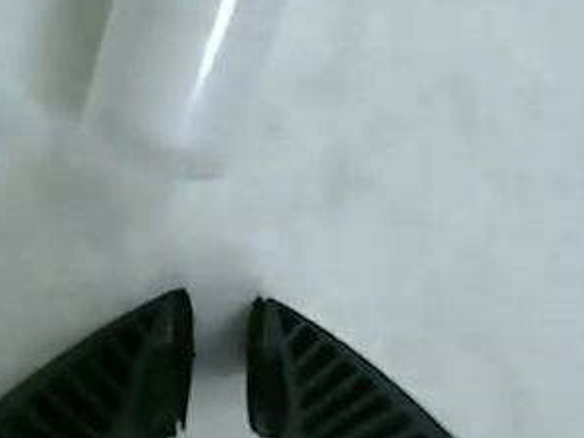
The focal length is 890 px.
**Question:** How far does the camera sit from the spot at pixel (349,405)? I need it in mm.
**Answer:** 111mm

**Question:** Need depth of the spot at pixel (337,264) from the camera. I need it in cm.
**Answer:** 14.4cm

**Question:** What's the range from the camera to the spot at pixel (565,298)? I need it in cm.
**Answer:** 15.4cm

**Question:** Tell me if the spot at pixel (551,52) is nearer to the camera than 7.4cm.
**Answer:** nope

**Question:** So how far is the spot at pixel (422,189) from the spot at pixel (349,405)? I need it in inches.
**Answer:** 1.7in

